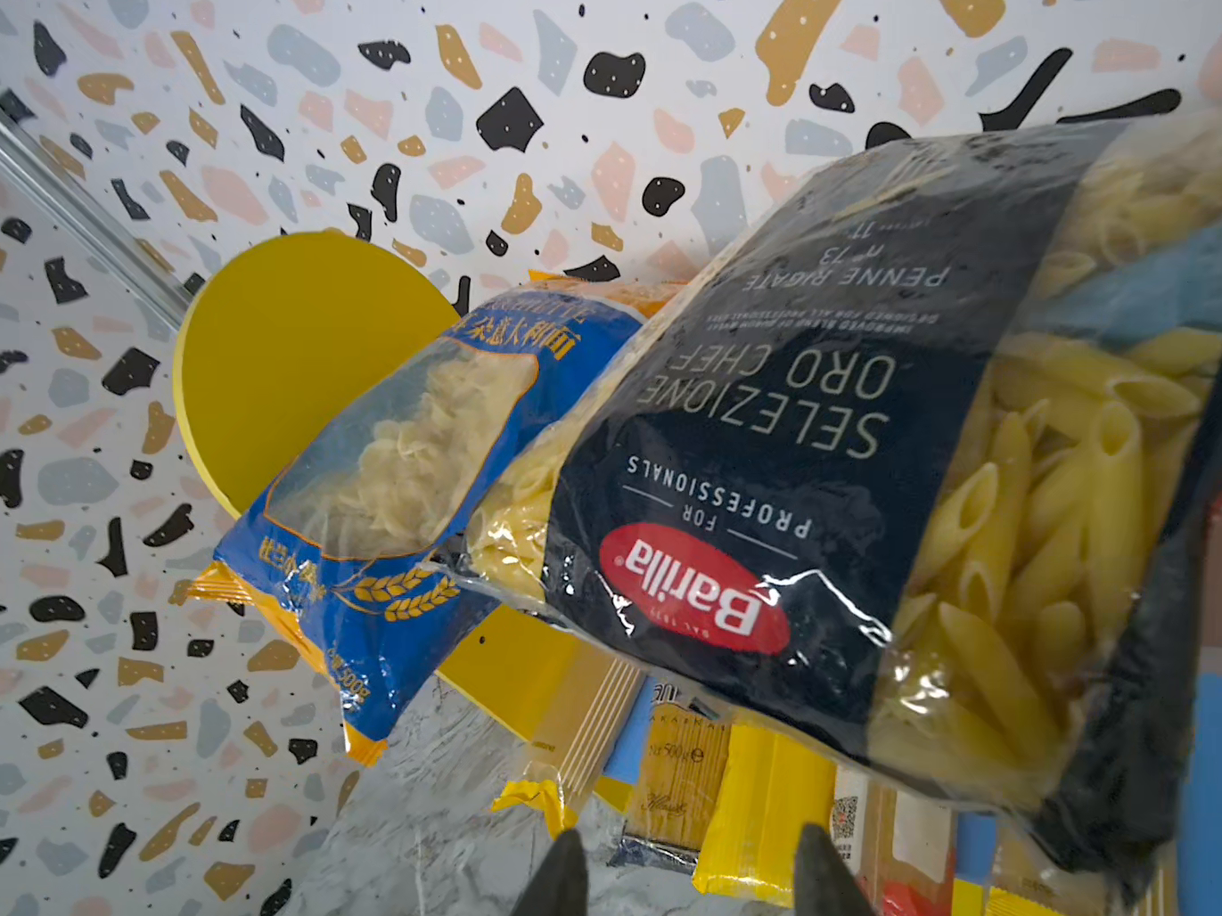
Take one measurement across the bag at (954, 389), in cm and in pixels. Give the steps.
True size ≈ 17.1 cm
Edge pixels: (790, 727), (1083, 124)
Size in the image = √((1083 - 790)² + (727 - 124)²) = 670 px
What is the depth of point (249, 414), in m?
0.335
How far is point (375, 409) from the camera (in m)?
0.318
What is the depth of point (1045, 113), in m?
0.367
